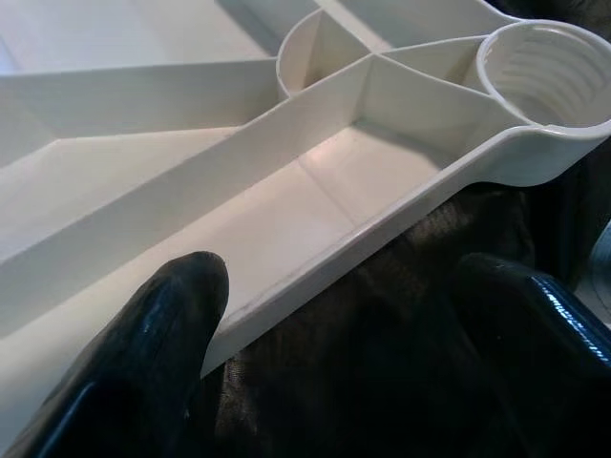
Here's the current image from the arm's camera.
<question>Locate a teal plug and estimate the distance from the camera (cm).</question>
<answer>not in the image</answer>
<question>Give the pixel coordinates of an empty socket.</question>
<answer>column 544, row 62</answer>
